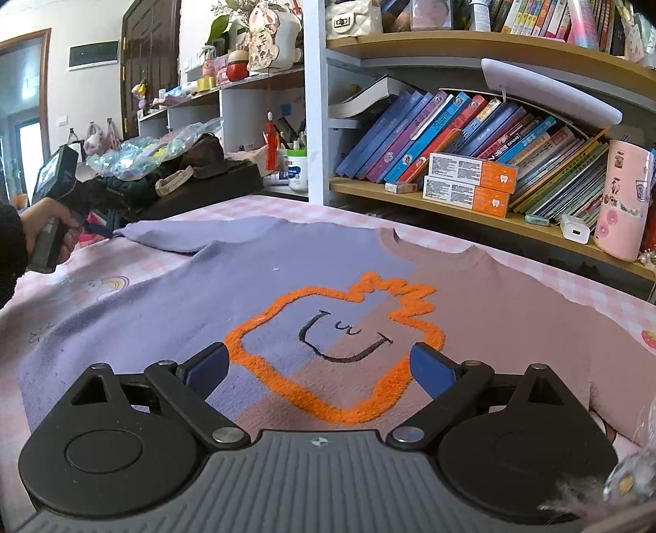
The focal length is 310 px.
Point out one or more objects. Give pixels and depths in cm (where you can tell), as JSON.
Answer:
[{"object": "bookshelf", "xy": [383, 191], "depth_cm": 52.5}, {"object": "pink cup", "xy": [621, 200]}, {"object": "pink checked table", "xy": [102, 262], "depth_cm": 37.4}]

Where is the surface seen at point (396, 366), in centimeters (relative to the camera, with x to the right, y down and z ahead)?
(5.2, 6.2, 19.3)

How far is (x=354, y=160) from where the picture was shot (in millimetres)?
604

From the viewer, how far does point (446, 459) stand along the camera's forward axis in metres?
0.046

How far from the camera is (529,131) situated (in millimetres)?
363

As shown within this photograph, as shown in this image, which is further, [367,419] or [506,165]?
[506,165]

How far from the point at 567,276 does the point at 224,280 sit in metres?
0.432

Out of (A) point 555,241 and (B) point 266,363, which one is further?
(A) point 555,241

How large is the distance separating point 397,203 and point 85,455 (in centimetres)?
56.8

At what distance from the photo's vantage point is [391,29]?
42.3 centimetres

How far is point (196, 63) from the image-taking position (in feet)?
3.700

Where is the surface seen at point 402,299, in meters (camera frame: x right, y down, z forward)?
(0.076, 0.023, 0.268)

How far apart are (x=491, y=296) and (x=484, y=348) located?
0.080 meters

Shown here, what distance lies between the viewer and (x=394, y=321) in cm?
23.8

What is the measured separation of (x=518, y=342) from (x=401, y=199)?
346 millimetres

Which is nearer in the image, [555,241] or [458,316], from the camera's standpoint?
[458,316]

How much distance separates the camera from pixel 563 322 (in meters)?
0.225

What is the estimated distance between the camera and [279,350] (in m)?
0.211
